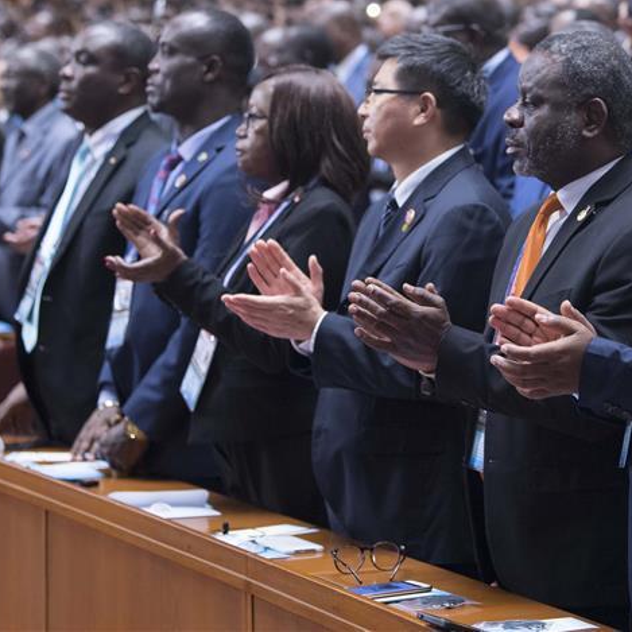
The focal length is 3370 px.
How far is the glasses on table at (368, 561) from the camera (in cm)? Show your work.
Opposite edges: (331, 561), (408, 559)
Real span ~ 15.6 cm
Span in the image = sqrt((408 - 331)**2 + (561 - 559)**2) = 77 px
Distance = focal length * real span / span in the image = 3370 * 15.6 / 77 = 682.8 cm
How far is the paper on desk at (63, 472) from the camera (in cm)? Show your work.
Opposite edges: (28, 465), (106, 475)
Real span ~ 19.6 cm
Span in the image = sqrt((106 - 28)**2 + (475 - 465)**2) = 79 px
Distance = focal length * real span / span in the image = 3370 * 19.6 / 79 = 836.1 cm
